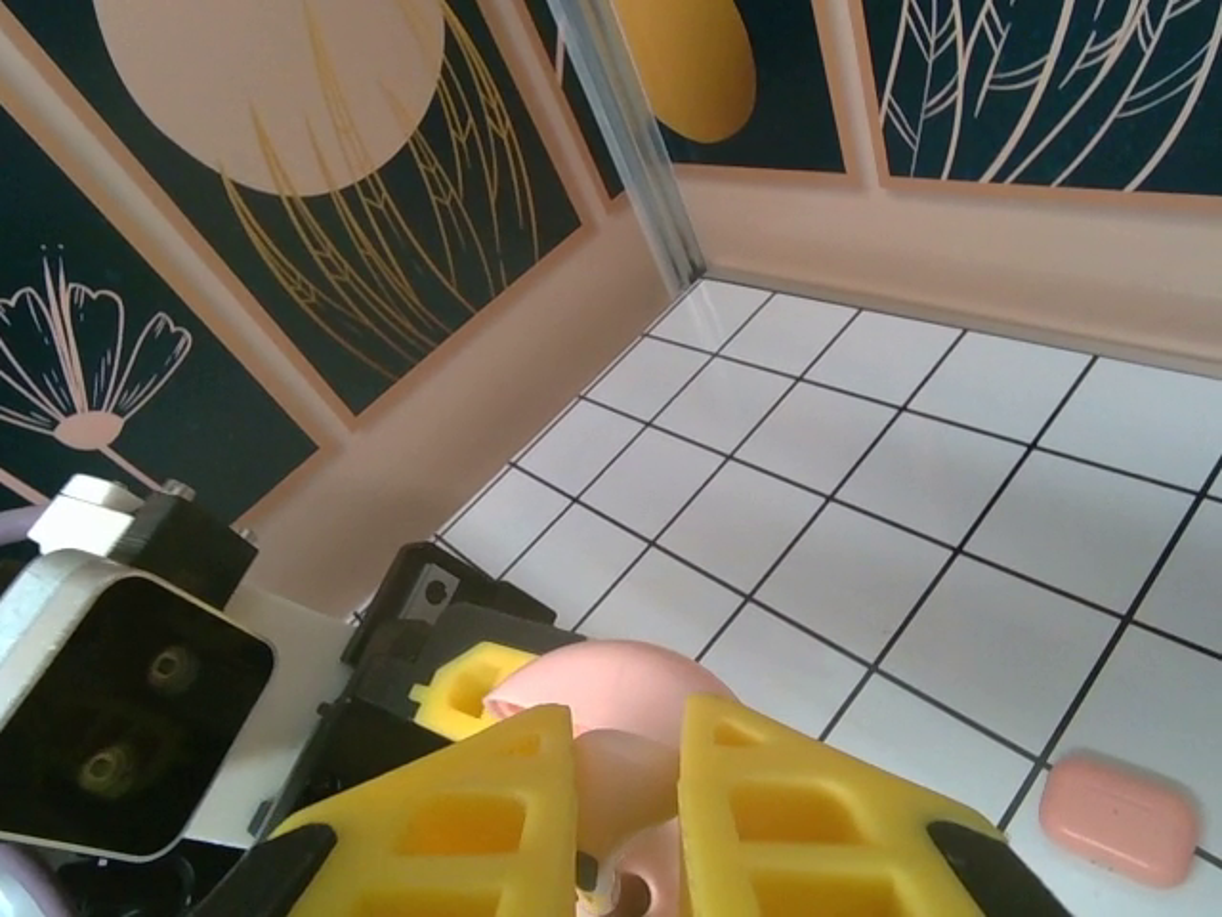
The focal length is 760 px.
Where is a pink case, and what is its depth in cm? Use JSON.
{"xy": [1110, 812], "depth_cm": 34.9}
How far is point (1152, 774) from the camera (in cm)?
36.9
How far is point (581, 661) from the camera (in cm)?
11.5
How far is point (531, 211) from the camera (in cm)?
75.2
